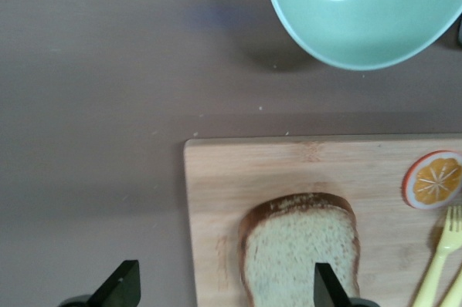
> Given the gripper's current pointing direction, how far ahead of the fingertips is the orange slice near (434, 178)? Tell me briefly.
Approx. 95 mm.
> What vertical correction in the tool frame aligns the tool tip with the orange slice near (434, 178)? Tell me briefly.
Just 34 mm up.
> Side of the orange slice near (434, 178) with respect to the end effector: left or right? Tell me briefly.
Looks like right.
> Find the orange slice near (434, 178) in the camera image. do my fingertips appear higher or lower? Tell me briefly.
In the camera image, the fingertips appear lower than the orange slice near (434, 178).
